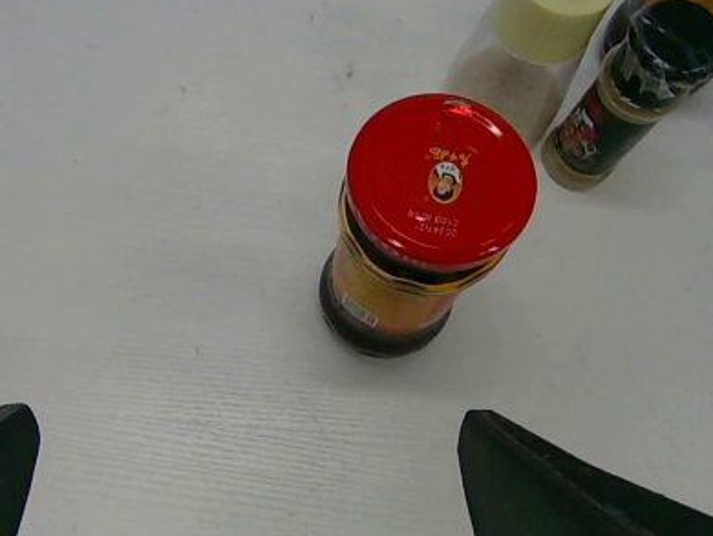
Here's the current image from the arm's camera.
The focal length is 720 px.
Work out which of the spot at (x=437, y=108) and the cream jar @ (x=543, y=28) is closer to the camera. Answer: The spot at (x=437, y=108)
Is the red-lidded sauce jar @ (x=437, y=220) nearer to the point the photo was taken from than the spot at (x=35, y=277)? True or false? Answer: True
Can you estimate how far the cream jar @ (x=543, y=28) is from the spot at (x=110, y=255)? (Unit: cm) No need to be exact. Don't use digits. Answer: Twenty-three centimetres
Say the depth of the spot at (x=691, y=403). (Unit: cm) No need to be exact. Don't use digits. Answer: Thirty-seven centimetres
